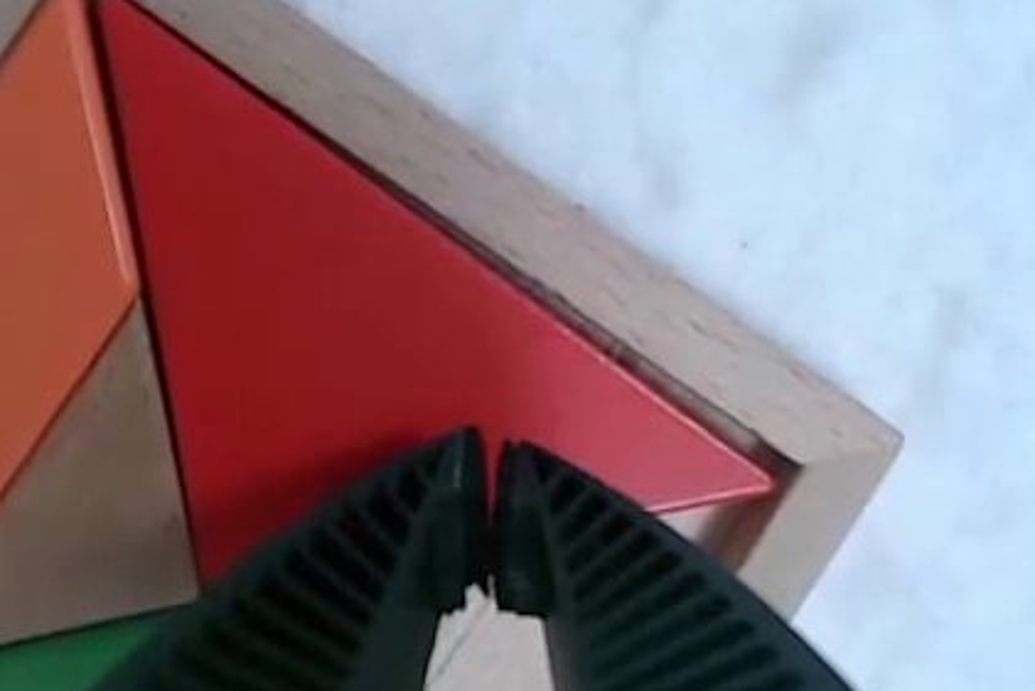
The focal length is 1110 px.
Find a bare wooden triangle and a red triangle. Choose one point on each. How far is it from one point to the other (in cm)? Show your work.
Bare wooden triangle: pixel (67, 510), depth ≈ 13.0 cm
Red triangle: pixel (367, 335), depth ≈ 13.3 cm
Difference in the image plane ≈ 4.0 cm
Depth difference = 13.3 - 13.0 = 0.3 cm
Distance = √(difference in the image plane² + depth difference²) = √(4.0² + 0.3²) = 4.0 cm
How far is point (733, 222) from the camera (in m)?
0.144
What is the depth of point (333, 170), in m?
0.130
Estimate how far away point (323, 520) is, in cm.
11.0
